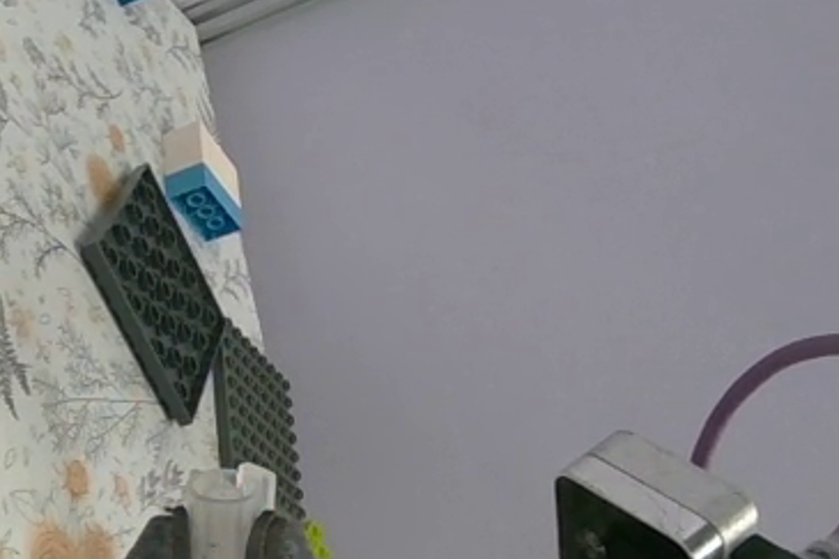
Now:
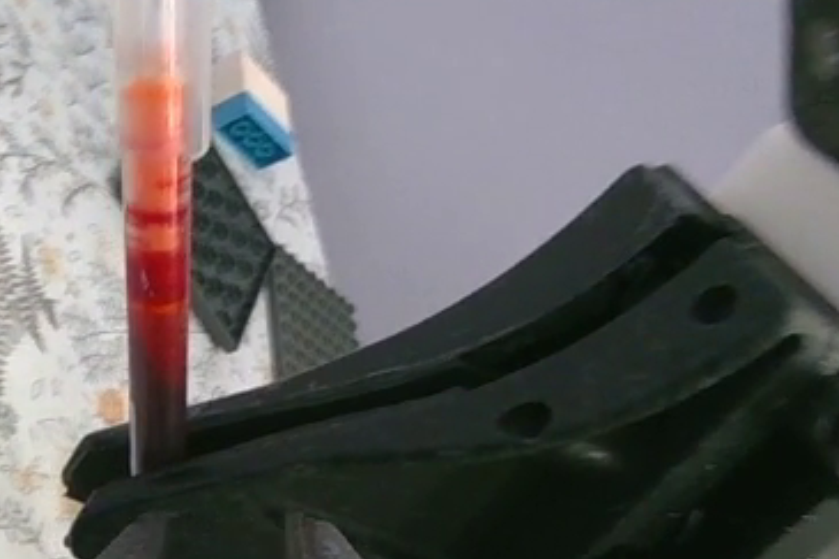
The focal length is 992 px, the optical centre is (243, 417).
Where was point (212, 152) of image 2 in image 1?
[169, 221]
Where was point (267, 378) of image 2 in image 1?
[214, 453]
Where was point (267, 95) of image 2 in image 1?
[221, 168]
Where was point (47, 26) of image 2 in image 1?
[22, 82]
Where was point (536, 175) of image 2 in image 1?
[471, 266]
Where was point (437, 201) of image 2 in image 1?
[374, 284]
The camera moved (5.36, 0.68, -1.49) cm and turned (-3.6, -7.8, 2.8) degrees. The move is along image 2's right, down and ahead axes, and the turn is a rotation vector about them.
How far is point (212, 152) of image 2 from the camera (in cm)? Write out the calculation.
In image 1: (169, 221)
Lens distortion: small
Corrected for the turn = (169, 221) rotated by (3.6, 7.8, -2.8) degrees = (293, 156)
Shift in x = 293 - 212 = 81 px
Pixels from centre = 293 - 243 = 50 px
Depth = (focal length × move right - pixels from centre × move ahead) / shift = (992 × 5.36 - 50 × (-1.49)) / 81 = (5317.12 - (-74.5)) / 81 = 5391.62 / 81 = 66.6 cm
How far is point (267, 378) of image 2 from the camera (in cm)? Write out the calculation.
In image 1: (214, 453)
Lens distortion: small
Corrected for the turn = (214, 453) rotated by (3.6, 7.8, -2.8) degrees = (350, 389)
Shift in x = 350 - 267 = 83 px
Pixels from centre = 350 - 243 = 107 px
Depth = (focal length × move right - pixels from centre × move ahead) / shift = (992 × 5.36 - 107 × (-1.49)) / 83 = (5317.12 - (-159.43)) / 83 = 5476.55 / 83 = 66.0 cm
